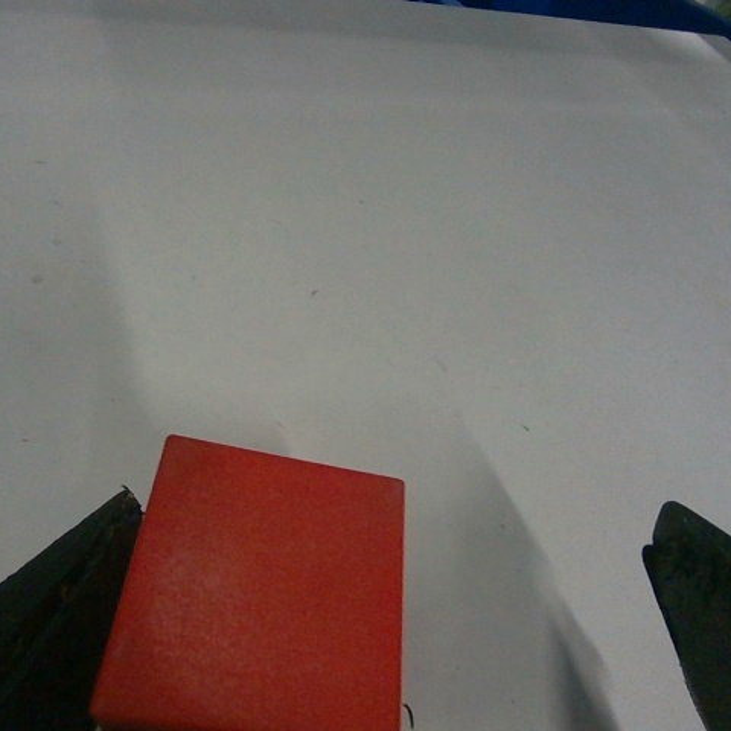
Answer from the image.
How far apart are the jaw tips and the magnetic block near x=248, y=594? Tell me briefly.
Close to 1.3 inches.
